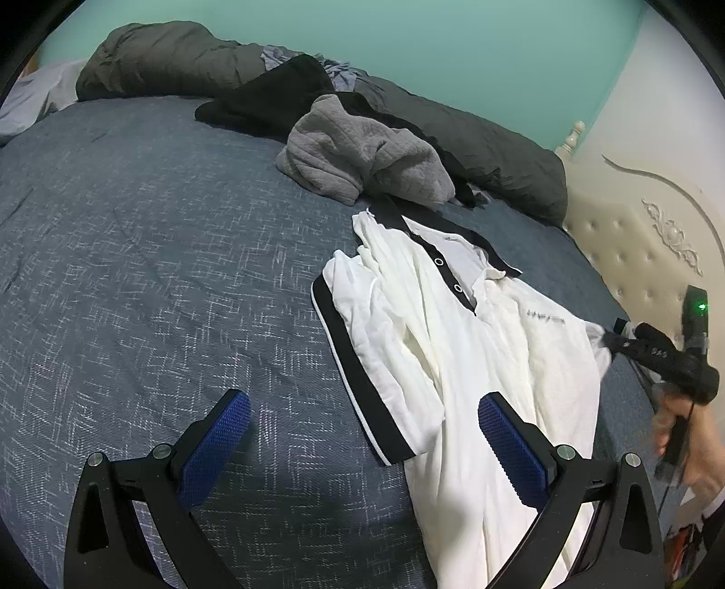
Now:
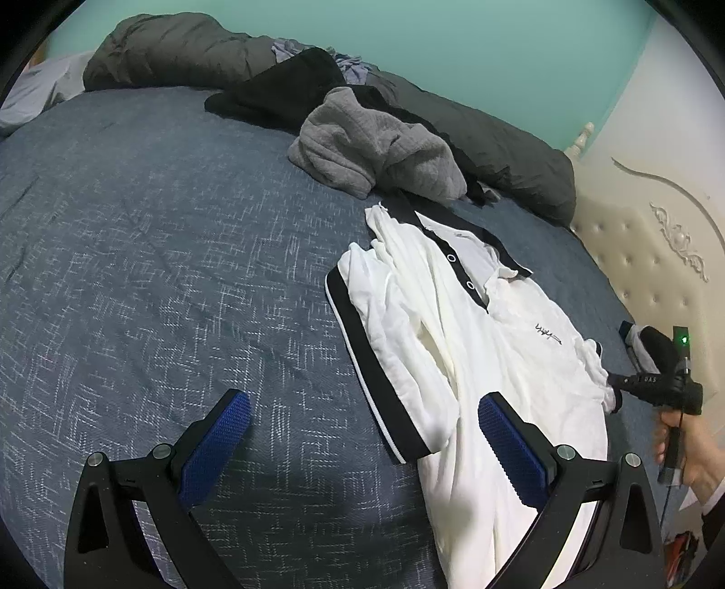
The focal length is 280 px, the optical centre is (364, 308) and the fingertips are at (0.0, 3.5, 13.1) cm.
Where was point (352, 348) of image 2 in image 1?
[337, 353]
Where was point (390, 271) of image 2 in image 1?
[375, 277]
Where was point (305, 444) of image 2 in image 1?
[292, 447]
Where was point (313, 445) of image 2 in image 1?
[300, 448]
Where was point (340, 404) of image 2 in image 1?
[325, 408]
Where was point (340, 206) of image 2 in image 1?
[328, 213]
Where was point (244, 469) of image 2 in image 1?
[233, 471]
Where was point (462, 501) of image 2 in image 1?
[450, 502]
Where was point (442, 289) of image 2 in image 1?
[429, 293]
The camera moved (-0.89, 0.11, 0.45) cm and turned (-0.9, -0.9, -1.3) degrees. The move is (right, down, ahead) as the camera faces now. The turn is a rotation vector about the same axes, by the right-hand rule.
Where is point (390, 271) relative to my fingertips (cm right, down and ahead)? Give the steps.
Same point in image 1: (375, 277)
Lens distortion: small
Without the rotation = (375, 277) rotated by (0.9, 0.9, 1.3) degrees = (380, 273)
Shift in x = 380 - 390 = -10 px
Pixels from centre = 380 - 364 = 16 px
Depth = (focal length * move right - pixels from centre * move ahead) / shift = (280 * (-0.89) - 16 * 0.45) / (-10) = (-249.2 - 7.2) / (-10) = -256.4 / (-10) = 25.6 cm
Right of the camera = (x - centre x) * depth / focal length = (390 - 364) * 25.6 / 280 = 2.4 cm
Down from the camera = (y - centre y) * depth / focal length = (271 - 308) * 25.6 / 280 = -3.4 cm
From the fingertips = (right, down, depth) - fingertips = (2.4, -3.4, 25.6) - (0.0, 3.5, 13.1) = (2.4, -6.9, 12.5) cm
Between the fingers? no
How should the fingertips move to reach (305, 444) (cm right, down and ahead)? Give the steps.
Same point in image 1: (292, 447)
Lens distortion: too large to triangulate
Depth: about 15.2 cm
Right of the camera: about -3.5 cm
Down from the camera: about 8.2 cm
From the fingertips = (right, down, depth) - fingertips = (-3.5, 8.2, 15.2) - (0.0, 3.5, 13.1) = (-3.5, 4.7, 2.1) cm
Between the fingers? no
